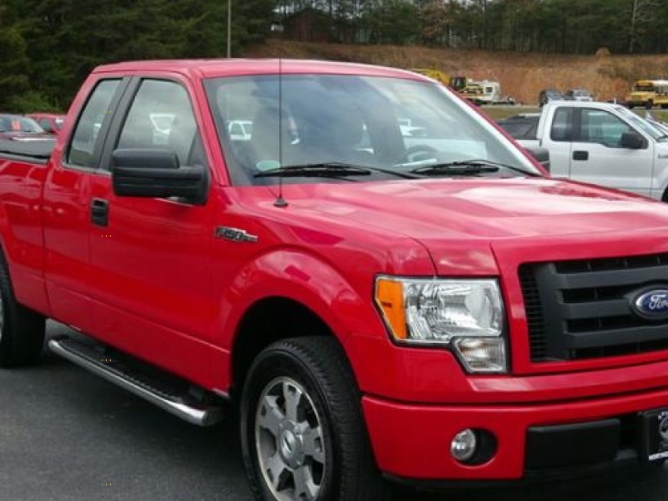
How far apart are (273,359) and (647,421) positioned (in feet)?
4.59

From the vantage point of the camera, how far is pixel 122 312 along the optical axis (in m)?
5.02

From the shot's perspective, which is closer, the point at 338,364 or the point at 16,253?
the point at 338,364

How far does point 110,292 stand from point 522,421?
2.52 meters

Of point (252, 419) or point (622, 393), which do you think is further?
point (252, 419)

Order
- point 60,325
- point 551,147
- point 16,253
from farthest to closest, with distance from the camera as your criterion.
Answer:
point 551,147 → point 60,325 → point 16,253

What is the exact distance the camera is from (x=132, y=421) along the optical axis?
5519 millimetres

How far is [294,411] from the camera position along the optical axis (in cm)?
387

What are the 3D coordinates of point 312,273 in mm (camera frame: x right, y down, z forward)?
(-78, 85, 3698)

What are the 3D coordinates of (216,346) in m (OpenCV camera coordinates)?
(-0.50, 0.41, 4.29)

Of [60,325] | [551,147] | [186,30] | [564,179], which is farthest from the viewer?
[186,30]

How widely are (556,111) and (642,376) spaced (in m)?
11.7

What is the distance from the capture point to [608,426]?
3392mm

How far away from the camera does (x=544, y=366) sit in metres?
3.38

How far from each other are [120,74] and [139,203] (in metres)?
1.07

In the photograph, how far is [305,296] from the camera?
12.2 feet

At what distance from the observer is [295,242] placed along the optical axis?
150 inches

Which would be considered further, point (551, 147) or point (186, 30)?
point (186, 30)

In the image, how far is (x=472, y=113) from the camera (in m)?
5.47

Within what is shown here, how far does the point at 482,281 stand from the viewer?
338 cm

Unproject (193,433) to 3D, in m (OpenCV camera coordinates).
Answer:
(-0.74, 0.96, 5.31)

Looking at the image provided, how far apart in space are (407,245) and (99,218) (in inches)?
87.7

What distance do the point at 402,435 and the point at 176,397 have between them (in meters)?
1.56
